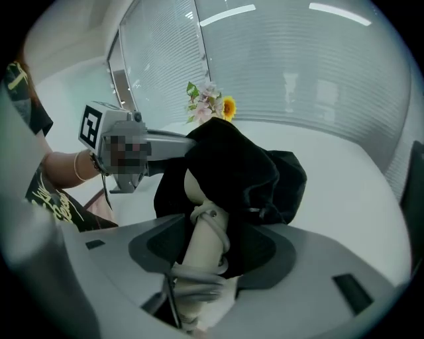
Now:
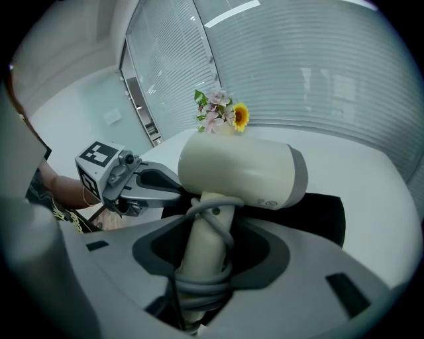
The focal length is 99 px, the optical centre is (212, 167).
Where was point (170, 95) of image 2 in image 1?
[158, 89]
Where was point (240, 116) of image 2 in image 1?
[228, 108]
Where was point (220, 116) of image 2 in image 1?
[210, 107]
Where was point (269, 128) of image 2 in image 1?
[254, 122]
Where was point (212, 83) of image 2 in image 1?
[202, 79]
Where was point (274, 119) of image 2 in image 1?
[258, 114]
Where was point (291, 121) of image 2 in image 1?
[274, 116]
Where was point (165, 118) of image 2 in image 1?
[150, 112]
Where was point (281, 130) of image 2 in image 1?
[264, 124]
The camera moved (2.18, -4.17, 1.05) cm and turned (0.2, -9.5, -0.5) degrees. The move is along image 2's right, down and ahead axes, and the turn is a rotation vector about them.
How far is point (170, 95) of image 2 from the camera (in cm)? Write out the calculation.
In image 1: (158, 89)
Lens distortion: too large to triangulate
Depth by eye ≈ 69.7 cm
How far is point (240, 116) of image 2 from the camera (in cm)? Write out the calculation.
In image 1: (228, 108)
Lens distortion: too large to triangulate
Depth by eye ≈ 31.0 cm
